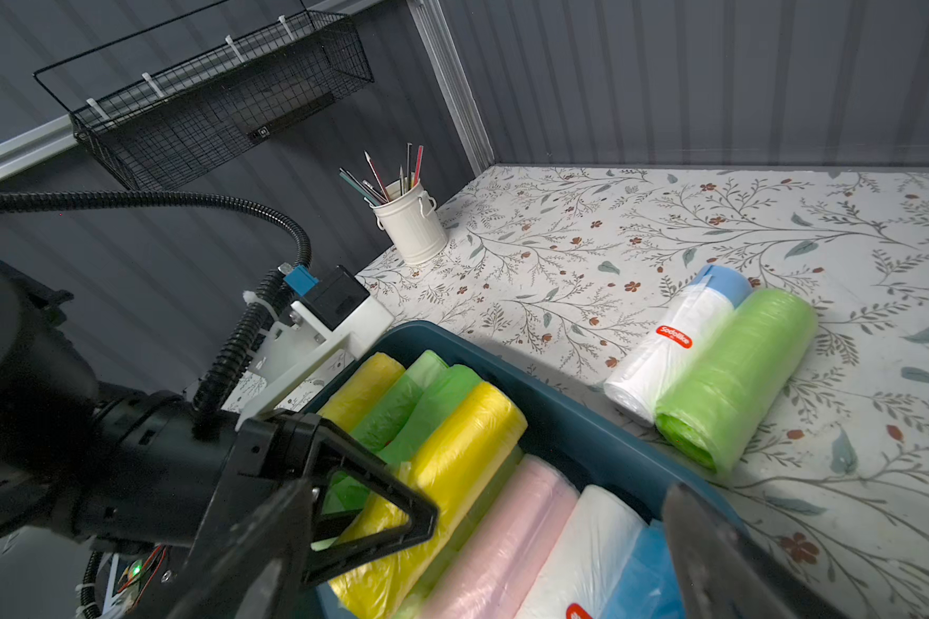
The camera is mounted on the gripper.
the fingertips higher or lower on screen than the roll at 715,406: lower
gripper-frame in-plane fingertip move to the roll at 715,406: right by 0.143 m and down by 0.071 m
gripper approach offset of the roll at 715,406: 0.115 m
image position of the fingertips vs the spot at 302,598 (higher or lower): higher
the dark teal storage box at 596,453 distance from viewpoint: 0.238 m
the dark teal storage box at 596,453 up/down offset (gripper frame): down by 0.104 m
